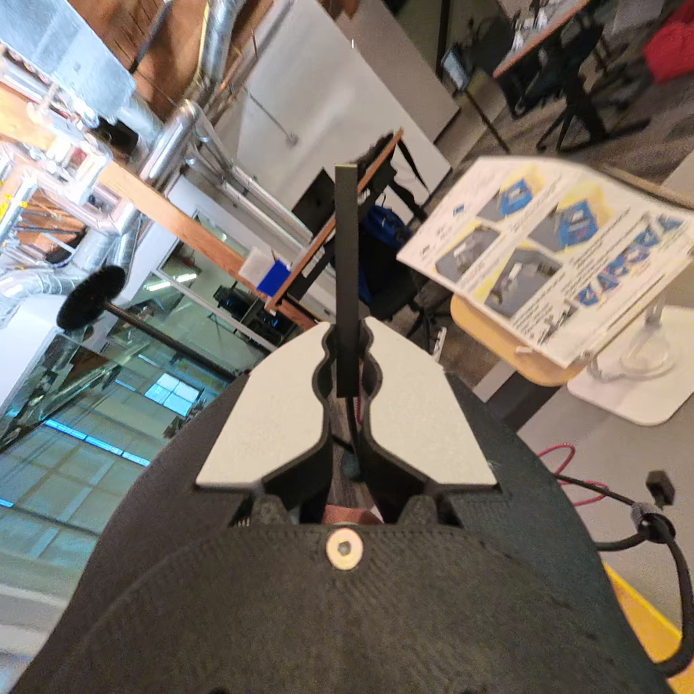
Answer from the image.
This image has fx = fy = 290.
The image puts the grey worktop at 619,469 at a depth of 0.5 m.
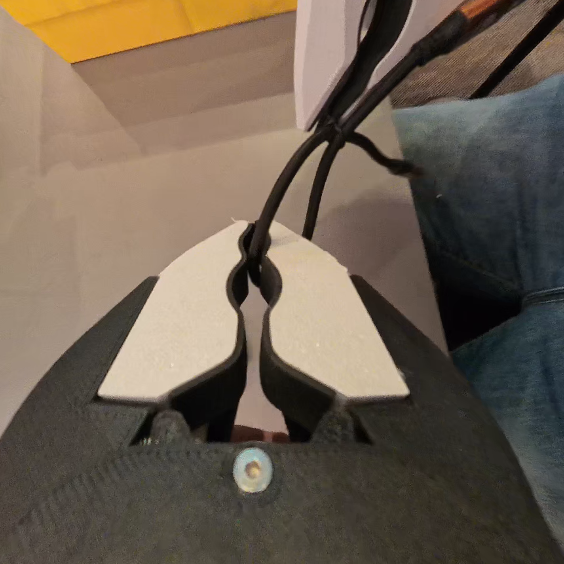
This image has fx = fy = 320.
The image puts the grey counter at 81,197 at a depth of 0.3 m.
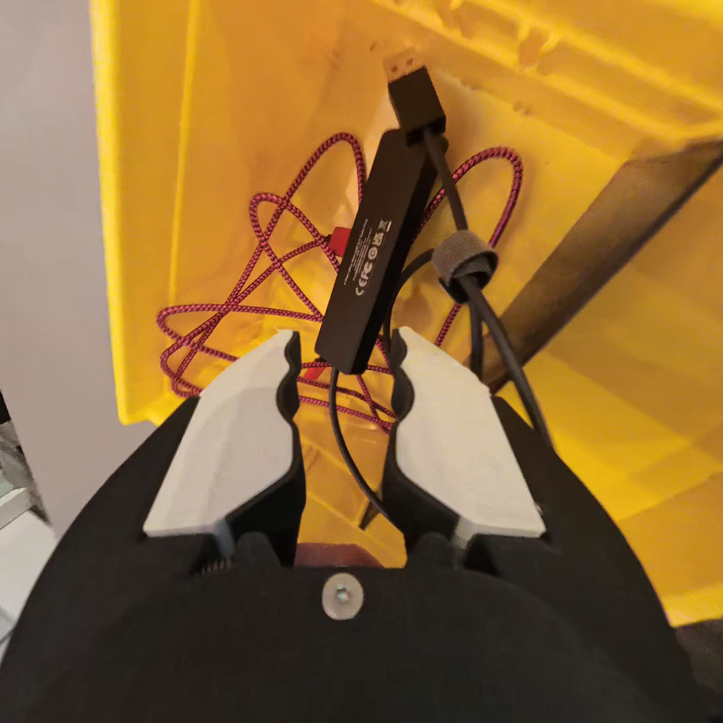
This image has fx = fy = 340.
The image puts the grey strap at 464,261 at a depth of 0.1 m.
